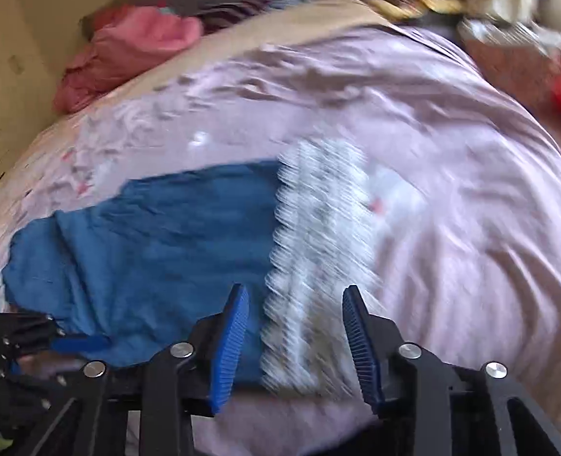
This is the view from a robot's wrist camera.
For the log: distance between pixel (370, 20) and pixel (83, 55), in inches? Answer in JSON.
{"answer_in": 59.5}
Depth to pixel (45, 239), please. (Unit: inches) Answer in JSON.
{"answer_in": 12.3}
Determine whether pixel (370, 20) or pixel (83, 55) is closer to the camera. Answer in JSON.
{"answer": "pixel (370, 20)"}
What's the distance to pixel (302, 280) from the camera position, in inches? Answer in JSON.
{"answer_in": 8.2}
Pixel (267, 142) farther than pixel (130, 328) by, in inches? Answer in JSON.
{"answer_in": 5.1}
